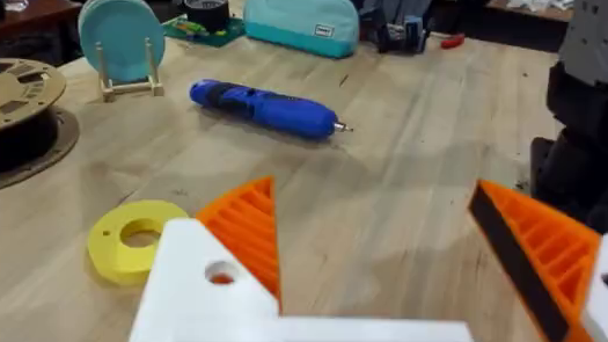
- Check if the spot at pixel (16, 321) is closer to camera than the spot at pixel (59, 123). Write 1 for yes and 0 for no.
- 1
- Check if the spot at pixel (81, 204) is closer to camera than the spot at pixel (537, 67). Write 1 for yes and 0 for no.
- 1
- Check if the spot at pixel (300, 143) is closer to camera than the spot at pixel (321, 44). Write 1 for yes and 0 for no.
- 1
- How far is the spot at pixel (121, 196) from me, looking through this camera? No need to be exact.
- 42 cm
- how far apart the spot at pixel (81, 204) and the spot at pixel (121, 196)
No need to be exact.
- 4 cm
